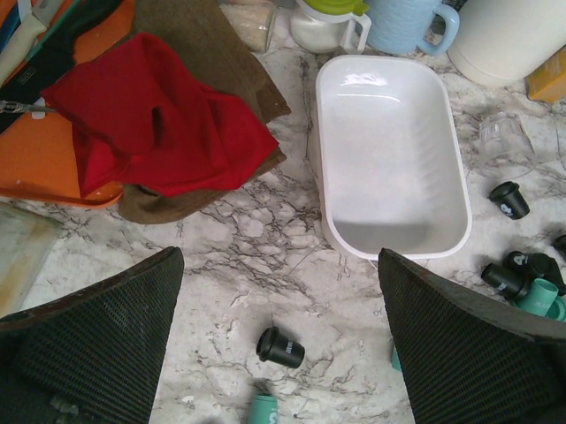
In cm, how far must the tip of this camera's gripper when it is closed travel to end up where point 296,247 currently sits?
25.6

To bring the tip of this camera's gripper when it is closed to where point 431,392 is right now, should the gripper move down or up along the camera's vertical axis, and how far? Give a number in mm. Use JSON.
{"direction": "down", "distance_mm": 33}

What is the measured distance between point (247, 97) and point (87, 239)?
24.1cm

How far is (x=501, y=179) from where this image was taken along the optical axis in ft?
1.531

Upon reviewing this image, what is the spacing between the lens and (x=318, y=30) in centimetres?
45.0

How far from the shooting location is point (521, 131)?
43.5 cm

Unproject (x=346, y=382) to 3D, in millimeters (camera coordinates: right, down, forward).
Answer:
(68, 182, 369)

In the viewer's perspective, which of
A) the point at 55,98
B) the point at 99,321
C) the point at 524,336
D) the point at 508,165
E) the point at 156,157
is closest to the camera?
the point at 524,336

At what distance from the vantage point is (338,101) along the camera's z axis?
1.510 ft

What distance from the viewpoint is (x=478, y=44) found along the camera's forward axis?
18.12 inches

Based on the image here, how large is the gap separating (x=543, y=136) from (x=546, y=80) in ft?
0.252

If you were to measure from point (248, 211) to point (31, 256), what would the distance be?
0.234 meters

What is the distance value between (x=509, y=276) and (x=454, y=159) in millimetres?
150

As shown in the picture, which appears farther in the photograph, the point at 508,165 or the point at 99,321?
the point at 508,165

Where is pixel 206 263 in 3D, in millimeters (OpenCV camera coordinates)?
(-85, 56, 385)

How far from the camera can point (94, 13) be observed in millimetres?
434

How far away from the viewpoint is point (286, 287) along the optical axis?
1.277ft

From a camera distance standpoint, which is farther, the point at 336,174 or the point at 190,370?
the point at 336,174

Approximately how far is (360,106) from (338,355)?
31.4 centimetres

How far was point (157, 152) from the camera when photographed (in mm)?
303

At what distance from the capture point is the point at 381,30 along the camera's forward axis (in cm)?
46.2

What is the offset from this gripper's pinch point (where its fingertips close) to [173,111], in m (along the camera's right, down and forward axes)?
(-0.080, -0.099, 0.125)

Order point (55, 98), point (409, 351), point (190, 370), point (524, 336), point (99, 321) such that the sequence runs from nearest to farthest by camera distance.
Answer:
point (524, 336), point (99, 321), point (409, 351), point (190, 370), point (55, 98)

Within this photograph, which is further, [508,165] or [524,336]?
[508,165]

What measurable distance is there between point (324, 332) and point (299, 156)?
21.2cm

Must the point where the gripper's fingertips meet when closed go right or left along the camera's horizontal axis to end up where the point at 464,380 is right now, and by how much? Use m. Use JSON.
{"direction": "right", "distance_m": 0.049}

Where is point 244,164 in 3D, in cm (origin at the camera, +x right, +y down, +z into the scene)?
(-4.5, -5.7, 40.7)
